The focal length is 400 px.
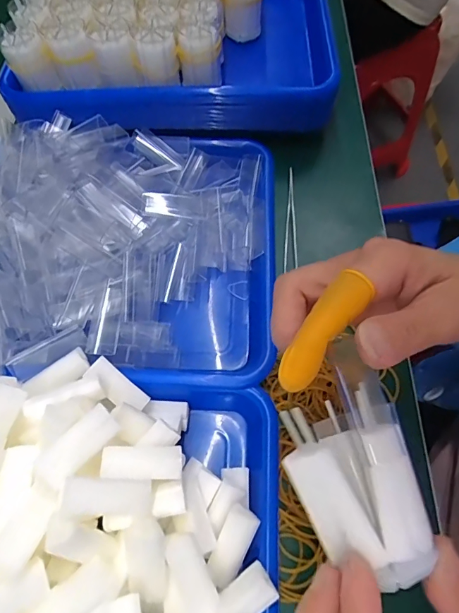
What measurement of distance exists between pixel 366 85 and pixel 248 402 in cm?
106.8

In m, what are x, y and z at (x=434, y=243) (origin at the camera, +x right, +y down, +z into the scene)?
(0.333, -0.102, 0.645)

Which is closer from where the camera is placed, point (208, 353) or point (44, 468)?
point (44, 468)

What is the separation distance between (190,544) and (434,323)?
0.17 meters

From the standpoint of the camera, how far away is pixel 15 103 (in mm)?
387

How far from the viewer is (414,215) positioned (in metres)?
0.67

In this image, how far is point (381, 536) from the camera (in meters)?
0.16

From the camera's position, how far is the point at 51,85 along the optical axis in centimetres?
38.4

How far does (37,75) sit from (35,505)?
37.3 cm

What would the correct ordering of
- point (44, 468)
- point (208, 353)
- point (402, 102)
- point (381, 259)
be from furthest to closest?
point (402, 102), point (208, 353), point (44, 468), point (381, 259)

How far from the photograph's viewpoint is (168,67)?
374 millimetres

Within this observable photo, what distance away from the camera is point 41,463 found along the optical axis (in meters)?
0.23

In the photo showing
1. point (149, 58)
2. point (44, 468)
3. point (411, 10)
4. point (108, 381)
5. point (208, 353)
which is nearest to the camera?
point (44, 468)

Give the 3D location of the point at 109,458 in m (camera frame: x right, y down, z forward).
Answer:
(-0.068, 0.086, 0.232)

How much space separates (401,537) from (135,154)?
0.36 meters

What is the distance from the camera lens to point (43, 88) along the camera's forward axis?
0.39 m

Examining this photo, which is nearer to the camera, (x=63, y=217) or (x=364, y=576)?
(x=364, y=576)

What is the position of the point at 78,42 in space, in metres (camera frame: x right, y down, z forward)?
(-0.139, -0.242, 0.356)

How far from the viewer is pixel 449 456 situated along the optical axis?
0.39 meters

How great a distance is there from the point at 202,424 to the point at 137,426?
0.06 m

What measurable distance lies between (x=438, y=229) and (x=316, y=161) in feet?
1.13

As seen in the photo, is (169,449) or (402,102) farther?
(402,102)

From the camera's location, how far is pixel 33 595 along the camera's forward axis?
0.680ft
